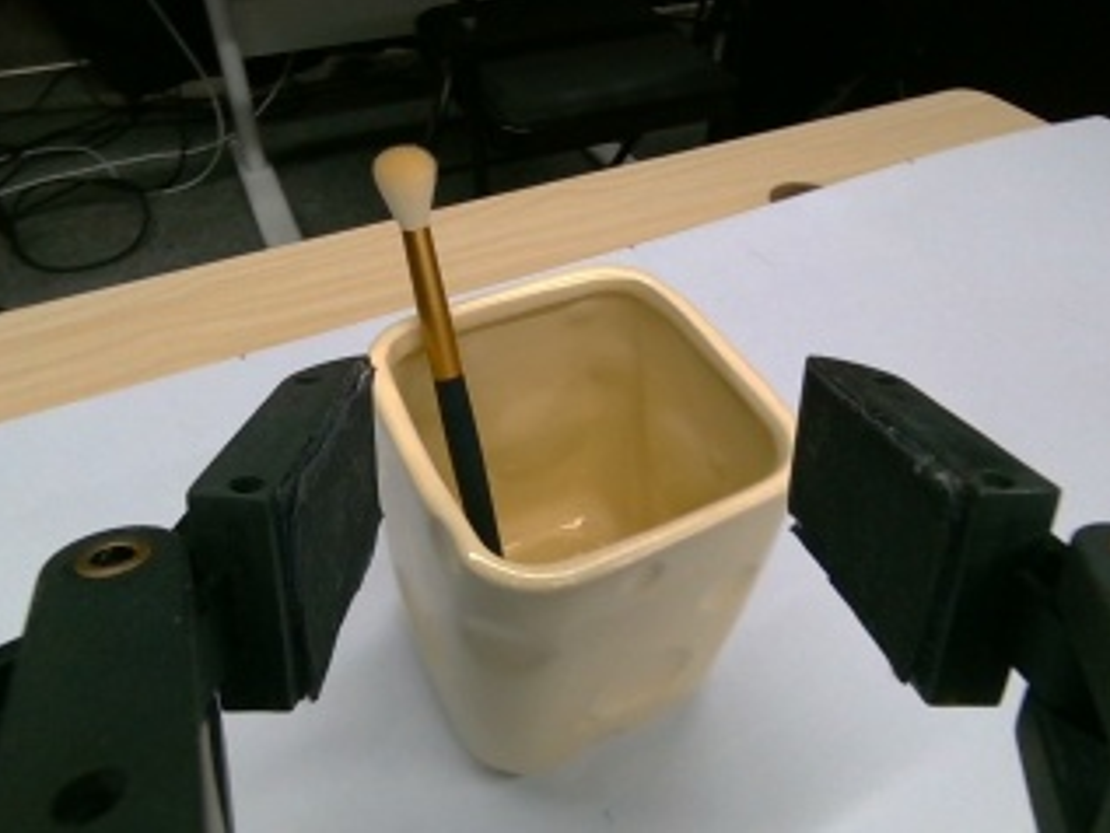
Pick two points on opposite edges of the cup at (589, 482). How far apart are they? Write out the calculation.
Actual span ≈ 12.1 cm
Opposite edges: (535, 286), (654, 714)
Span in pixels = √((654 - 535)² + (714 - 286)²) = 444 px
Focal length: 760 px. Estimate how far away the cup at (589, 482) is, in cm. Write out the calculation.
Depth = focal length · actual span / span in pixels = 760 · 12.1 / 444 = 20.7 cm
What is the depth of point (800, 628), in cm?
25.1
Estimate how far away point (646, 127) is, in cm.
107.5
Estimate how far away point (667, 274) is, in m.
0.380
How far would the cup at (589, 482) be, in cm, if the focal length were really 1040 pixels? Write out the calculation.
Depth = focal length · actual span / span in pixels = 1040 · 12.1 / 444 = 28.3 cm
